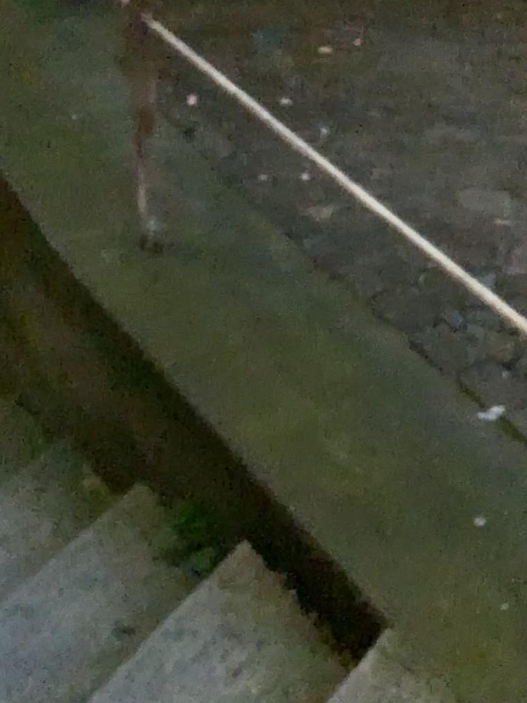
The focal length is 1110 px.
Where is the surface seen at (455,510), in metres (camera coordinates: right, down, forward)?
(0.29, 0.24, 1.66)

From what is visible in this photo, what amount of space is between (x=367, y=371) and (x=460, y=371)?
0.16 meters

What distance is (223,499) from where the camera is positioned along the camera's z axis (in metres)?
1.92

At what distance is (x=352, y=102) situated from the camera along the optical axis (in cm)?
253

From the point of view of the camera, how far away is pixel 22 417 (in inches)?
111

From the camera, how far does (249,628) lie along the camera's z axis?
170cm

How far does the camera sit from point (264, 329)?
1.94 meters

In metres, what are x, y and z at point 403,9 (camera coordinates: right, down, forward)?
(0.37, -0.90, 2.90)

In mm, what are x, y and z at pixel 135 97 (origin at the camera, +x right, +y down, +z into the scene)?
(-280, -558, 2446)

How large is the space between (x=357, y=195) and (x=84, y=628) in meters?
0.91

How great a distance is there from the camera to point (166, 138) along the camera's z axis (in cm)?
229

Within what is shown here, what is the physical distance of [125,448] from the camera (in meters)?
2.30

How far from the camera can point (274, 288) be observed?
203 centimetres

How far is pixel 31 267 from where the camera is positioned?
246cm
